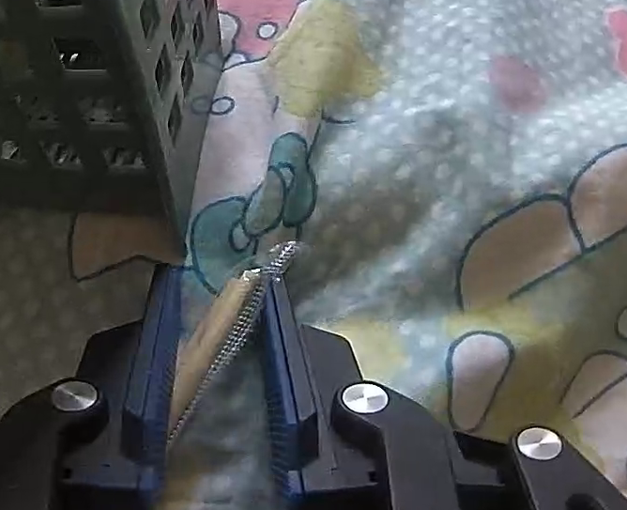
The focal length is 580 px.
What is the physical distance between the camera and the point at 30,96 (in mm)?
94

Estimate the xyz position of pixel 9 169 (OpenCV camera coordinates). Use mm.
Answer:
(-69, -18, 119)

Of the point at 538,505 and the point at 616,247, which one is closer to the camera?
the point at 538,505

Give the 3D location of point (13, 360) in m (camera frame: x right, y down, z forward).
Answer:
(-0.065, 0.026, 0.115)

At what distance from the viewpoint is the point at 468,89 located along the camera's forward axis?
0.145m

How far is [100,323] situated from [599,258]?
11.0 cm

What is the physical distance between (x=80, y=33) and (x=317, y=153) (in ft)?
0.219

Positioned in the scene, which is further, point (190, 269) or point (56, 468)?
point (190, 269)

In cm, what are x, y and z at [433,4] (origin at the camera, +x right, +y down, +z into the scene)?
(3.9, -7.5, 16.4)

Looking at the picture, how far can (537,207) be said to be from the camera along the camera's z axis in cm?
11.8

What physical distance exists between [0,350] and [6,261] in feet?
0.077

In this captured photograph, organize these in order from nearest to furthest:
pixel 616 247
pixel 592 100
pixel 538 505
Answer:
1. pixel 538 505
2. pixel 616 247
3. pixel 592 100

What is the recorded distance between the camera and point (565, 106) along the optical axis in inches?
5.50

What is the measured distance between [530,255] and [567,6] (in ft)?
0.333

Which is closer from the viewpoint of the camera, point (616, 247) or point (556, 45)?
point (616, 247)

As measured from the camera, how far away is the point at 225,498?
105 millimetres

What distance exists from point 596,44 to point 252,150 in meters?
0.115

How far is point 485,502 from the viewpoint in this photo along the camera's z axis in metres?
0.073

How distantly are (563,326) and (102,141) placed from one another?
0.103 metres

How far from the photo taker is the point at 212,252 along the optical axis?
127 mm

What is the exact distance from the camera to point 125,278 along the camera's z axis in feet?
0.410

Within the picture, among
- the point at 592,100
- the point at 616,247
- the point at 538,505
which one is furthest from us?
the point at 592,100

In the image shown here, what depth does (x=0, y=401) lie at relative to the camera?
0.110 metres
